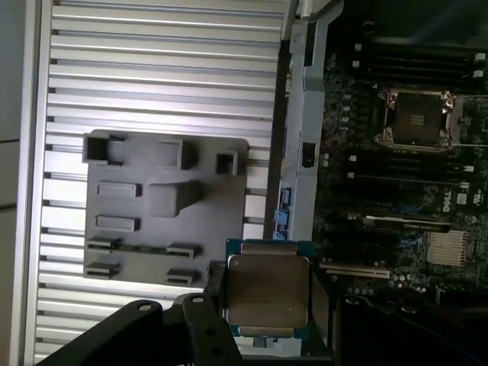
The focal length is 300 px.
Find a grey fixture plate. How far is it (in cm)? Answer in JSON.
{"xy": [164, 210], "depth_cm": 27.2}
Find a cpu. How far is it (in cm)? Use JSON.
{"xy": [268, 288], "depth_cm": 15.7}
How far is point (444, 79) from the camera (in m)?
0.373
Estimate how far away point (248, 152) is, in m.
0.410
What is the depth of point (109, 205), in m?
0.414
